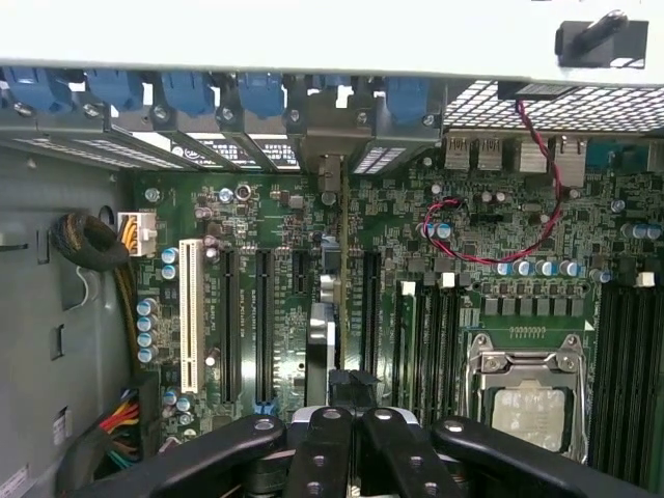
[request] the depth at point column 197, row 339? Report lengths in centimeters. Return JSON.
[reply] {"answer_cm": 22.7}
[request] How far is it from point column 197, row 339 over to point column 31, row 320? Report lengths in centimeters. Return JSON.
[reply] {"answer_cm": 8.3}
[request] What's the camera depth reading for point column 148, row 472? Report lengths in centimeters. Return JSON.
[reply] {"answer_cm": 8.1}
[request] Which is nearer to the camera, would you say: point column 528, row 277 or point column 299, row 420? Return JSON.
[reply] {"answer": "point column 299, row 420"}
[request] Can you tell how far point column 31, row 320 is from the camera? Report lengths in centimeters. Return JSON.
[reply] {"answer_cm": 16.2}
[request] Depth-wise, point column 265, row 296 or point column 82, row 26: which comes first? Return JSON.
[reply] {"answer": "point column 82, row 26"}
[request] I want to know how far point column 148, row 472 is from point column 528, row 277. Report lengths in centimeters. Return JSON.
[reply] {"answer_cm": 22.3}
